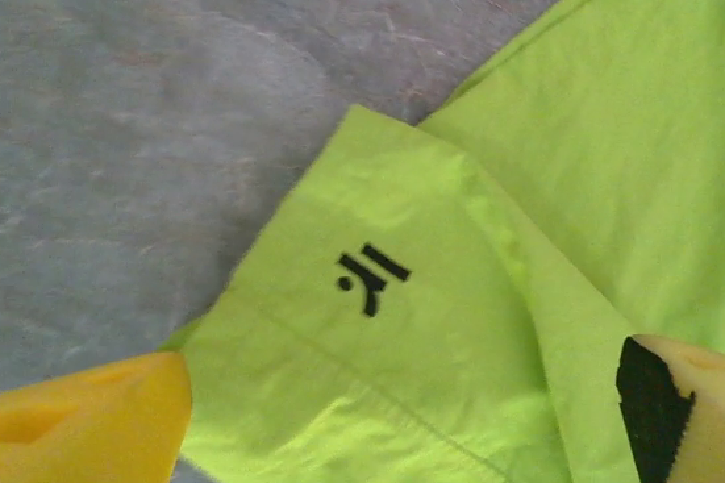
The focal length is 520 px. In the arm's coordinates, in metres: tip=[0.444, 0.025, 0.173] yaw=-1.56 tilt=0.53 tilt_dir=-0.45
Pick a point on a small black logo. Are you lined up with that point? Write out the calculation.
Small black logo: pixel (370, 277)
Spot straight below the gripper: (326, 258)
Gap right in the image: about 0.019 m
Gap up in the image: about -0.008 m
Image right, in the arm's axes = (cos(yaw), sin(yaw)) = (cos(-1.56), sin(-1.56)) = (0.011, -1.000)
Image up, in the arm's axes = (-sin(yaw), cos(yaw)) = (1.000, 0.011)
Move = gap right * image right + gap up * image up = 0.019 * (0.011, -1.000) + (-0.008) * (1.000, 0.011) = (-0.008, -0.019) m
Target = tip + move = (0.444, 0.025) + (-0.008, -0.019) = (0.436, 0.006) m
Length of the move = sqrt((-0.008)^2 + (-0.019)^2) = 0.021 m
Lined up (within 0.02 m)? 0.021 >= 0.02, so no
